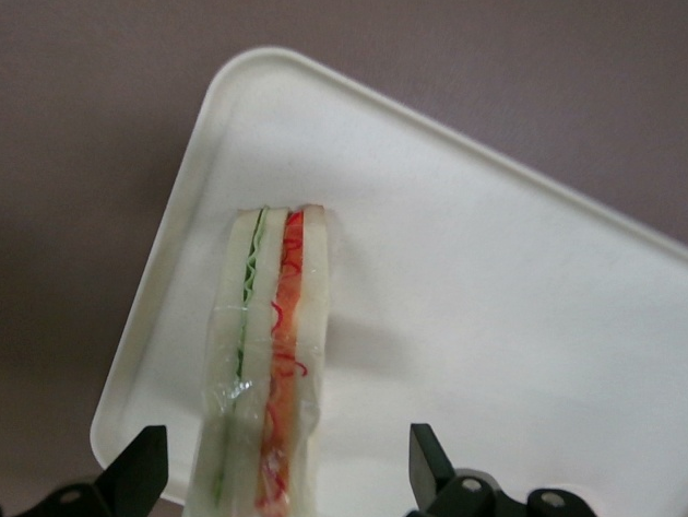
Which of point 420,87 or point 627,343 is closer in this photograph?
point 420,87

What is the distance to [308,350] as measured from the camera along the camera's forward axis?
7.18 inches

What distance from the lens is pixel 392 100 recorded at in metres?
0.219

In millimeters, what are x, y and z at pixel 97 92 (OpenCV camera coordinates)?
(-127, -85, 219)

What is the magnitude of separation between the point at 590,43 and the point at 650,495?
0.925ft

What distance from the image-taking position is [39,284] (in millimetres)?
243

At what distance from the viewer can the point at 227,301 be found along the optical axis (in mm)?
191

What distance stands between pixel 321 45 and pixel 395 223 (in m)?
0.098

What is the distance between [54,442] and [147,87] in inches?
8.90

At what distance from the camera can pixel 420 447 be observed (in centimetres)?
14.1

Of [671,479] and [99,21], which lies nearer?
[99,21]

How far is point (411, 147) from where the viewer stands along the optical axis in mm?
222

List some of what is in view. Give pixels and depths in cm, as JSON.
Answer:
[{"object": "wedge-shaped sandwich", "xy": [264, 355], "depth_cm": 17.6}]

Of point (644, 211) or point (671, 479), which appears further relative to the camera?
point (671, 479)

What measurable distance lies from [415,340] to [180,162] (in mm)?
164

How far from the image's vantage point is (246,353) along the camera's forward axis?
0.176 m

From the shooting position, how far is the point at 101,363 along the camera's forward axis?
255 millimetres

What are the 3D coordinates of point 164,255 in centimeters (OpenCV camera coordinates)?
(-10.0, -0.2, 23.7)
